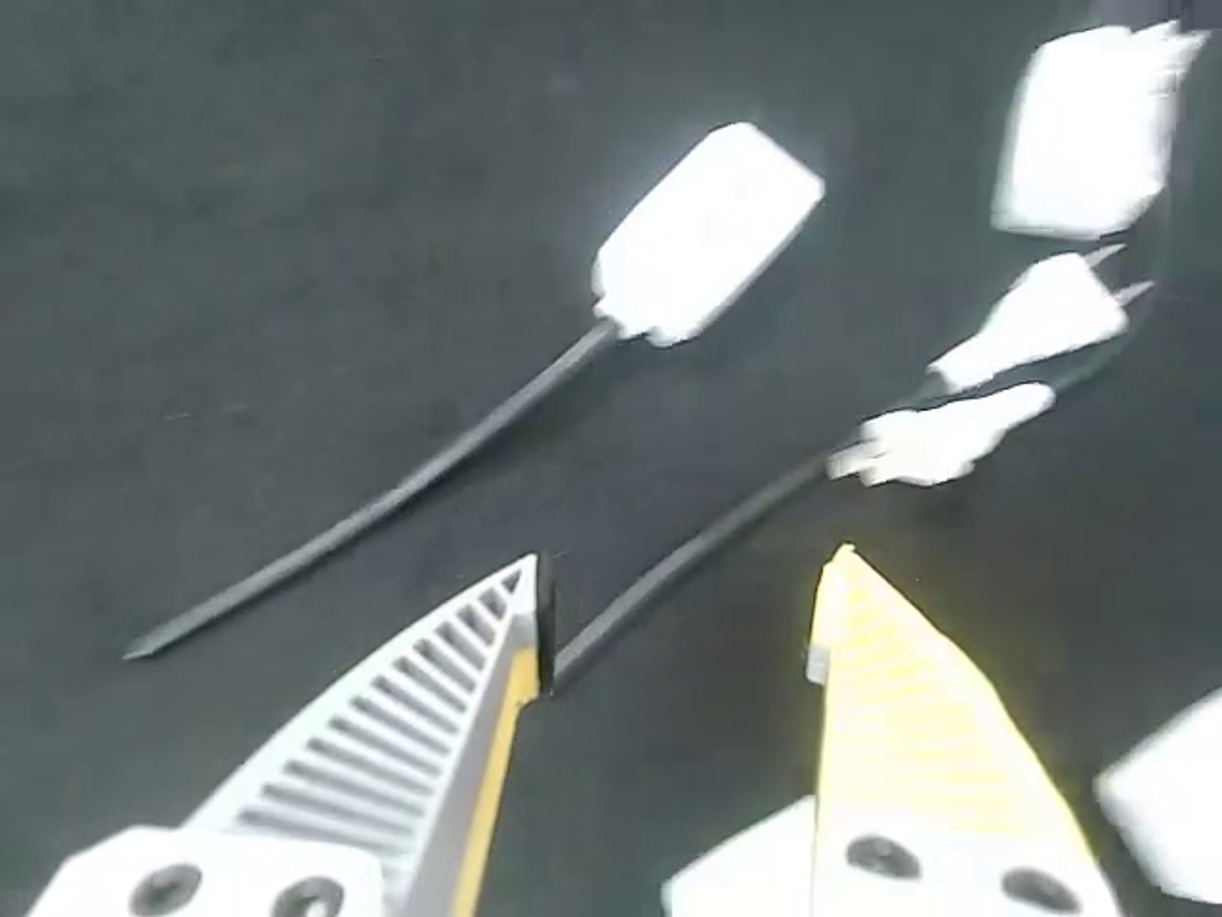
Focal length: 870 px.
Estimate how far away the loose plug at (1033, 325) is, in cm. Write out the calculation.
Physical span ~ 2.1 cm
Endpoints: (1017, 281), (1045, 359)
Apparent span = sqrt((1045 - 1017)**2 + (359 - 281)**2) = 83 px
Depth = focal length * physical span / apparent span = 870 * 2.1 / 83 = 22.0 cm
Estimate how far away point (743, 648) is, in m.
0.203
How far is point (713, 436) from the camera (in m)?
0.216
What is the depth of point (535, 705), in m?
0.195
